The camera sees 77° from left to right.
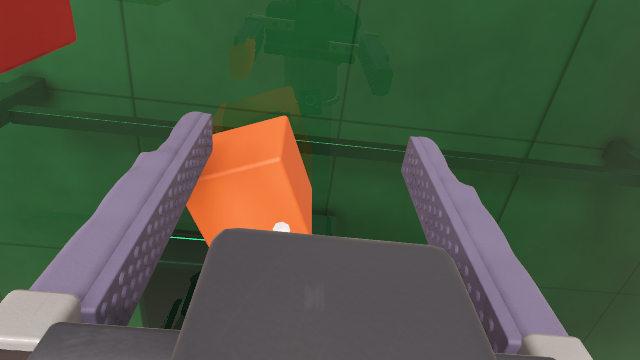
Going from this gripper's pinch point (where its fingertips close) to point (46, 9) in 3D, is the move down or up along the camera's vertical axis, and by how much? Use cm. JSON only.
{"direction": "up", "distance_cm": 3.9}

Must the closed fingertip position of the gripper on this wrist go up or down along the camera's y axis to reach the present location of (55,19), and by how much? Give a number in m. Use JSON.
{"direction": "up", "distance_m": 0.038}

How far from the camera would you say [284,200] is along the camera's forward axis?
18.2cm

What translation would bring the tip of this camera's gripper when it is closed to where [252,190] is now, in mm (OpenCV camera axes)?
(-26, 20, 11)

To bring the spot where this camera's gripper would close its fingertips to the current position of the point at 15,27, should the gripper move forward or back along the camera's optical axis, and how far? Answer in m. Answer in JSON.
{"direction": "back", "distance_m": 0.052}

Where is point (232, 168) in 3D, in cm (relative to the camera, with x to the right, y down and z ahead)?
(-3.8, -0.5, 17.4)

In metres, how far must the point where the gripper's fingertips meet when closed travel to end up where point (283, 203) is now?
0.03

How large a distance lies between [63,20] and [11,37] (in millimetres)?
28

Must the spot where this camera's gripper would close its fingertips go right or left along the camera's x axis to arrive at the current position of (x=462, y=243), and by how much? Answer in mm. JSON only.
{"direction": "right", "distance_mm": 42}

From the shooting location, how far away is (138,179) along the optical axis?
0.11m

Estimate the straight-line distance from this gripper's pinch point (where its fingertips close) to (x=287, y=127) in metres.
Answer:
0.04

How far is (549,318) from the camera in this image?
8.7 cm

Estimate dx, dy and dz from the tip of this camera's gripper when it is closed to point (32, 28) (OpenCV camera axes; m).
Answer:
(-0.084, -0.031, -0.045)

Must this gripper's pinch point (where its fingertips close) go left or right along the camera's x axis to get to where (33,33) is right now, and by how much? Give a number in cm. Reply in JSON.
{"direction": "left", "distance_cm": 8.5}

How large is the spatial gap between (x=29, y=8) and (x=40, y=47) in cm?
1.2

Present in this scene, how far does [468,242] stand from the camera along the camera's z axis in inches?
4.25

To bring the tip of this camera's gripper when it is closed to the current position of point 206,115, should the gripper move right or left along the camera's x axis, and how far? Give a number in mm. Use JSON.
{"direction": "left", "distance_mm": 41}

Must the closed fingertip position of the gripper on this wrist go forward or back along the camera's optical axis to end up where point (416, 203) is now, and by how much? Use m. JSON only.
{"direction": "back", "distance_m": 0.021}

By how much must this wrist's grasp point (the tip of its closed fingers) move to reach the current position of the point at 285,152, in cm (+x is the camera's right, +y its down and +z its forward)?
(-1.2, 0.3, 1.6)

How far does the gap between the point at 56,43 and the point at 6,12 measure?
0.079 ft
